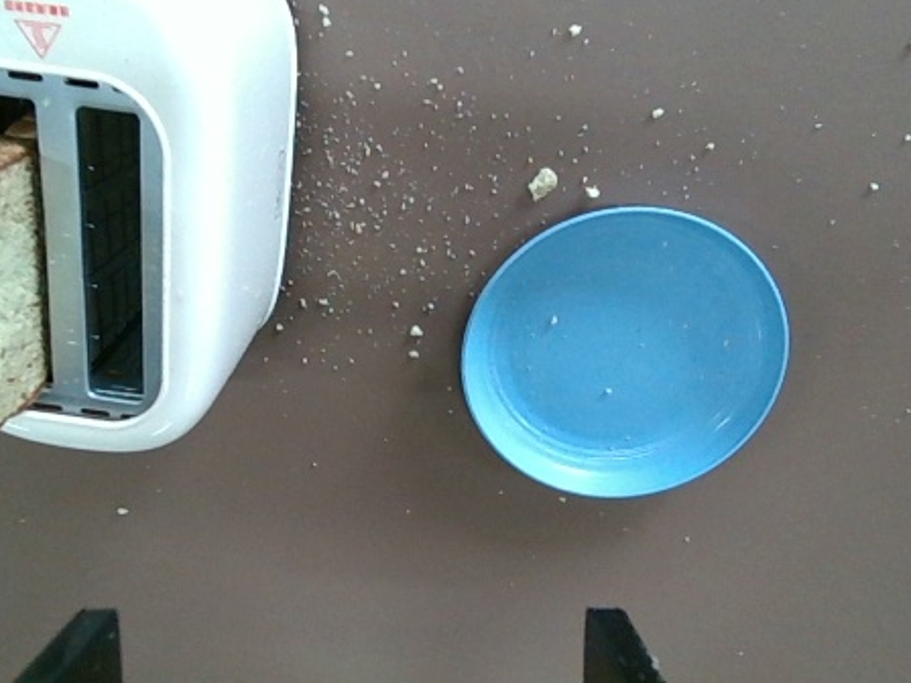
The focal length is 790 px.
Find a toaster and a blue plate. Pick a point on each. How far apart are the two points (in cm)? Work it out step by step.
Toaster: pixel (139, 35), depth ≈ 28.8 cm
Blue plate: pixel (627, 344), depth ≈ 49.7 cm
Gap across the image ≈ 26.5 cm
Depth gap = 49.7 - 28.8 = 20.9 cm
Total distance = sqrt(gap across the image^2 + depth gap^2) = sqrt(26.5^2 + 20.9^2) = 33.7 cm
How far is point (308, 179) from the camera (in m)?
0.47
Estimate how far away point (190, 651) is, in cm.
63.0
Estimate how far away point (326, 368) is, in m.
0.52
